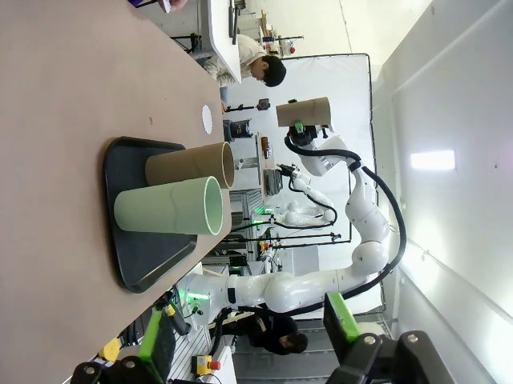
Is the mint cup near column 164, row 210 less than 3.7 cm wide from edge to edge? no
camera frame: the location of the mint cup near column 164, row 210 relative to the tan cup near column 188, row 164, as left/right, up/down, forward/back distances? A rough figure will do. 1 cm left, then 8 cm down, then 11 cm back
